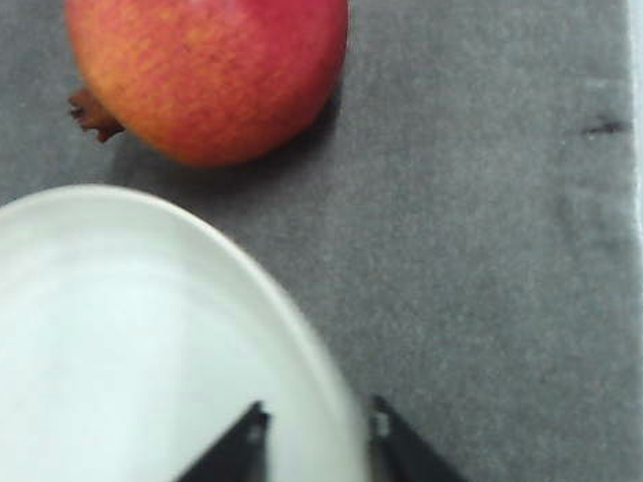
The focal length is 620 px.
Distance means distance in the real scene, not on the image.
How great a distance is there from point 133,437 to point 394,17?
15.8 centimetres

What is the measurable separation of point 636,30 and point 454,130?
58 millimetres

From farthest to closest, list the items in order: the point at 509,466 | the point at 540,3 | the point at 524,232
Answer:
the point at 540,3 > the point at 524,232 > the point at 509,466

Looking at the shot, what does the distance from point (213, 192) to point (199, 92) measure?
0.057 metres

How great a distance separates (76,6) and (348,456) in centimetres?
13.7

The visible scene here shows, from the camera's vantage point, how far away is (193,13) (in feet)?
0.516

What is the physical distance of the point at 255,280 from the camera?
162 millimetres

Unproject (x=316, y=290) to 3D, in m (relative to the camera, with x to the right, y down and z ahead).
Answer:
(-0.002, 0.015, 0.189)

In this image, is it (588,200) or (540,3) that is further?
(540,3)

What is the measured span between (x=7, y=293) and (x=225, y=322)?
86 millimetres

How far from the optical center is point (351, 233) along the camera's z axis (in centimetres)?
19.2

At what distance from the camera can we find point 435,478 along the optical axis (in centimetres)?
9.2

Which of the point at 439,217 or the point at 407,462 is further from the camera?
the point at 439,217

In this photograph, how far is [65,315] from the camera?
0.195 meters

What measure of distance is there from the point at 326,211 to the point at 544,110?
0.071 m

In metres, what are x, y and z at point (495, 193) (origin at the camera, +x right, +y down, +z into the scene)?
(0.050, -0.014, 0.181)

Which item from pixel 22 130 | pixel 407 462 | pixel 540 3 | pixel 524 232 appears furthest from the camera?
pixel 22 130

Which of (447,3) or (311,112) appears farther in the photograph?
(447,3)

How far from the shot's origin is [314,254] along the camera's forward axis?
0.194m

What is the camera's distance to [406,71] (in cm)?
20.6

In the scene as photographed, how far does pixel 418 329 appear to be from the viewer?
0.174 m

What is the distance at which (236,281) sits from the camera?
0.536ft

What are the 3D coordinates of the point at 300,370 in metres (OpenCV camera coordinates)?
(-0.005, 0.032, 0.153)
